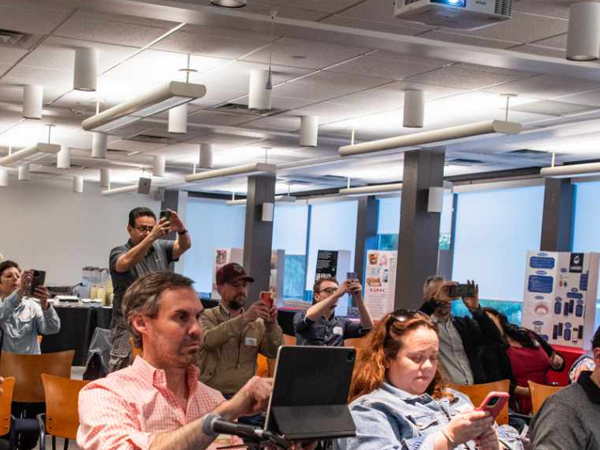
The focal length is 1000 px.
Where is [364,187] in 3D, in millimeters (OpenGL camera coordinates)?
(1136, 651, -18107)

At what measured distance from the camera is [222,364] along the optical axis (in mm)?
5550

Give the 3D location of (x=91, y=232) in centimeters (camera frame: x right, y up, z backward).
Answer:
(-452, -18, -2147)

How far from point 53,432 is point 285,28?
3.81 meters

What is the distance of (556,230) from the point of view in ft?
47.7

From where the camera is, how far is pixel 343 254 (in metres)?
19.3

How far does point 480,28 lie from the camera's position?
275 inches

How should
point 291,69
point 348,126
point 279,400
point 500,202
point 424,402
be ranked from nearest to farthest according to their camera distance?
point 279,400 → point 424,402 → point 291,69 → point 348,126 → point 500,202

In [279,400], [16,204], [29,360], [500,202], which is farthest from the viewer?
[16,204]

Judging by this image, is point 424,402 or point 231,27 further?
point 231,27

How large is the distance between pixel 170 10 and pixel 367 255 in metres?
8.22

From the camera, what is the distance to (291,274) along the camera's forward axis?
19.5m

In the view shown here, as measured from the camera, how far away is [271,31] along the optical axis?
7.27 m

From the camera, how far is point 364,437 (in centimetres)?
270

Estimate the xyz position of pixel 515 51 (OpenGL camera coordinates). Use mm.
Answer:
(1564, 1256, -7609)

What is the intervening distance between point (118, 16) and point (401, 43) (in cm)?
204

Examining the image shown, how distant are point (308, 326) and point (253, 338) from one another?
1.96m

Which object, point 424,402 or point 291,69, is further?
point 291,69

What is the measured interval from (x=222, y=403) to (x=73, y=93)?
8.18 metres

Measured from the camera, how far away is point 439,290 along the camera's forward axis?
268 inches

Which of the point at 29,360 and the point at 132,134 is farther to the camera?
the point at 132,134

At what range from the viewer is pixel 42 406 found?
17.7 ft

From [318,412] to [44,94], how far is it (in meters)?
8.97
